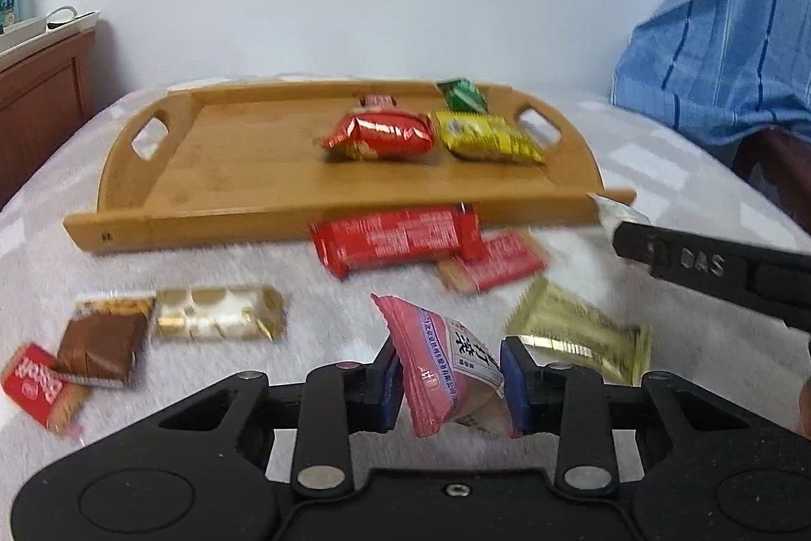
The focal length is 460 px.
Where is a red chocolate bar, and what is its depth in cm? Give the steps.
Position in the image: (410, 235)
Opposite edges: (316, 251), (479, 229)
Size in pixels = sqrt((479 - 316)^2 + (251 - 229)^2) = 164 px
Real size ≈ 9.2 cm
Distance from the camera = focal length * real size / size in pixels = 460 * 9.2 / 164 = 25.8 cm
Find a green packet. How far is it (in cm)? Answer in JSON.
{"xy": [551, 320], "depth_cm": 22.6}
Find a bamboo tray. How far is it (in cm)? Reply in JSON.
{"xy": [240, 169], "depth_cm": 30.2}
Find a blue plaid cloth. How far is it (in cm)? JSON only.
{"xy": [809, 24], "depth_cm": 56.9}
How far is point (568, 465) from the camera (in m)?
0.063
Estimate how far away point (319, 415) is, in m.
0.077
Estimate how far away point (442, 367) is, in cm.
12.7
